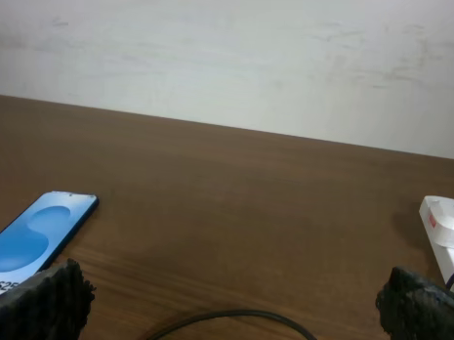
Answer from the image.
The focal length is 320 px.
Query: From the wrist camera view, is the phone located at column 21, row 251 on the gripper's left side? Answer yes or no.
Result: yes
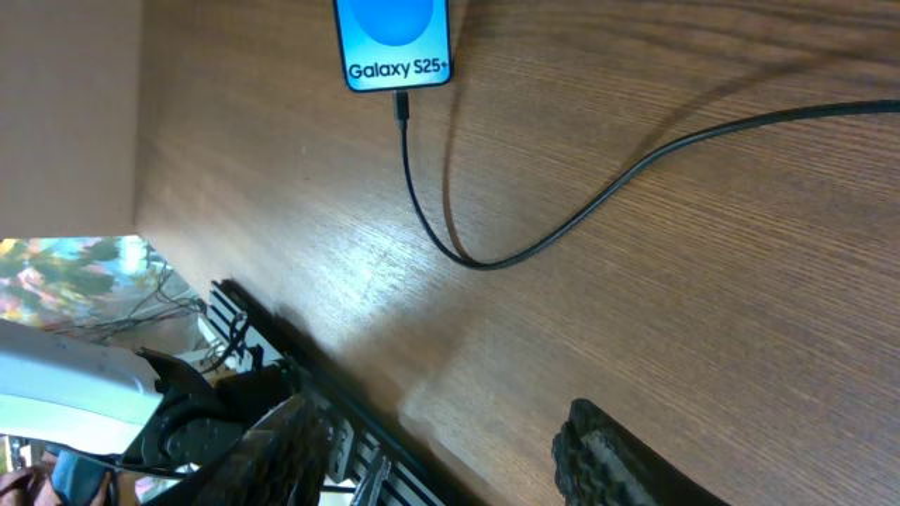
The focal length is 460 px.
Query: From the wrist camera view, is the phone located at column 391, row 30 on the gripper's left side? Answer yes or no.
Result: yes
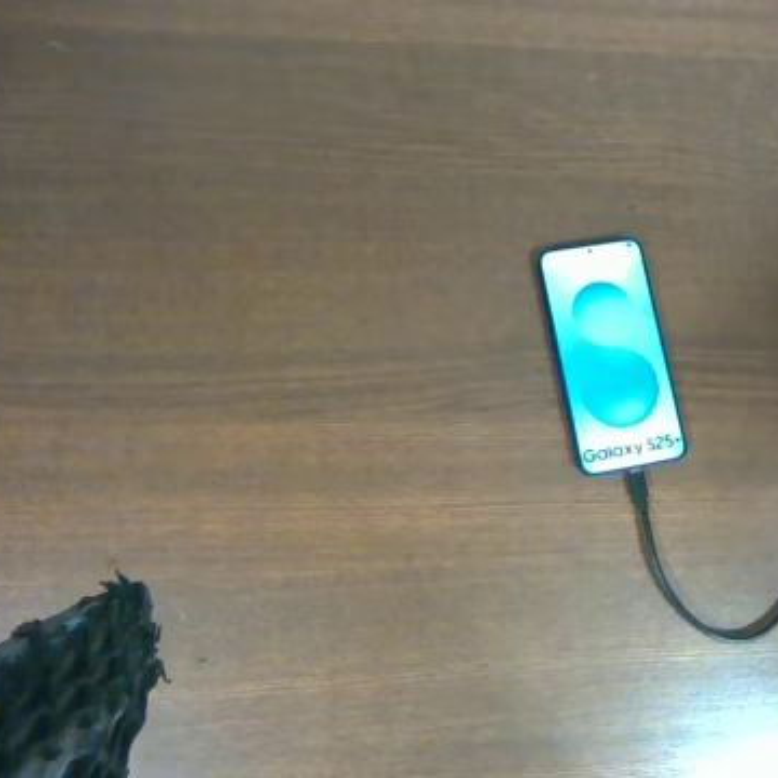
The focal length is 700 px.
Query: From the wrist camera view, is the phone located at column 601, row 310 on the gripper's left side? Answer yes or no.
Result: no
